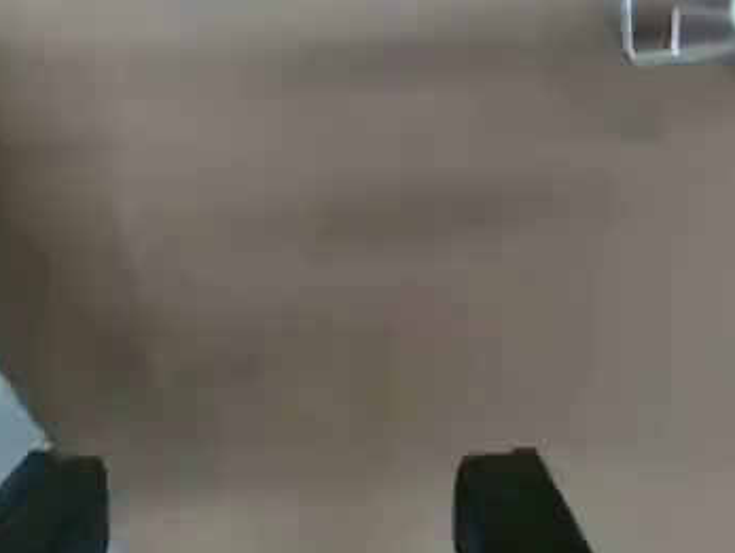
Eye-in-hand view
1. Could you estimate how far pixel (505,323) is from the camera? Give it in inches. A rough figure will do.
21 in.
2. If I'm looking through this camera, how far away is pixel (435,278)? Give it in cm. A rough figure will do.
53 cm.
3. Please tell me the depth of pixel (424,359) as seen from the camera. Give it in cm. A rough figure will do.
56 cm.
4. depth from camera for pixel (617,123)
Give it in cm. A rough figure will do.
49 cm.
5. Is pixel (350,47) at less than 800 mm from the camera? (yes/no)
Yes.
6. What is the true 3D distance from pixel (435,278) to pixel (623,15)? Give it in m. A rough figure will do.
0.20 m.
